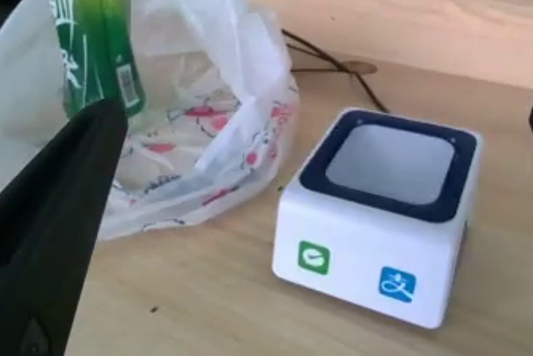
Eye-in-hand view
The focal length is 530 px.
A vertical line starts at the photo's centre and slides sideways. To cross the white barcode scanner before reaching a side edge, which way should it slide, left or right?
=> right
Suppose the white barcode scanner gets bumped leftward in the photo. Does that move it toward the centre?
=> yes
